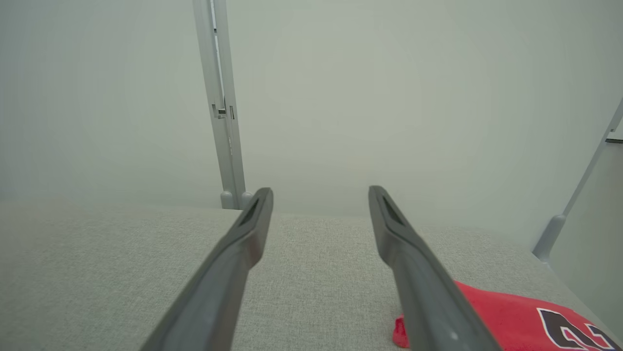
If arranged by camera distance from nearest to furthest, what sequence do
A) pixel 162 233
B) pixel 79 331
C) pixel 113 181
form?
1. pixel 79 331
2. pixel 162 233
3. pixel 113 181

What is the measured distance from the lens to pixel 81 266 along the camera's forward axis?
0.300 meters

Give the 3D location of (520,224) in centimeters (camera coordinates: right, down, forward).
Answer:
(62.5, 14.9, 70.3)

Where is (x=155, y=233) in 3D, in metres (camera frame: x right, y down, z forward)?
(-0.244, 0.092, 0.372)

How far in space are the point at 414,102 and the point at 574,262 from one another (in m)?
0.739

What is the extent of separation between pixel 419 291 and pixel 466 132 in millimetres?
672

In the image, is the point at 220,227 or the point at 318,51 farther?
the point at 318,51

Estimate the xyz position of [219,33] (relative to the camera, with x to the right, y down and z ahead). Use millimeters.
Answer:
(-224, -341, 576)

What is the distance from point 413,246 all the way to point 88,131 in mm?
977

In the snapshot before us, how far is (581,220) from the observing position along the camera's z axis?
66.5cm

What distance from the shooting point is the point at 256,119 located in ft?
2.150

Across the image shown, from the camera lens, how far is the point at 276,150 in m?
0.686

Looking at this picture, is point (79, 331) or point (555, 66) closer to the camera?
point (79, 331)

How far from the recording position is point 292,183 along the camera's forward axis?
2.384 feet

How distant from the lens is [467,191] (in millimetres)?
677

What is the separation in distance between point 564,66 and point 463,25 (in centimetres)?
26.2

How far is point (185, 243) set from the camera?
35.0cm

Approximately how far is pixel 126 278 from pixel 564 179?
3.248 ft

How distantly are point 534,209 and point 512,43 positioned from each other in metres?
0.470

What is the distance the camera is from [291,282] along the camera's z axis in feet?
0.963

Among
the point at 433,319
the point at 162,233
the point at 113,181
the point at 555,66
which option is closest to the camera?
the point at 433,319

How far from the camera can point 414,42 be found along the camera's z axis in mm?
541

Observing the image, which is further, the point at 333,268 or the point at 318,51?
the point at 318,51
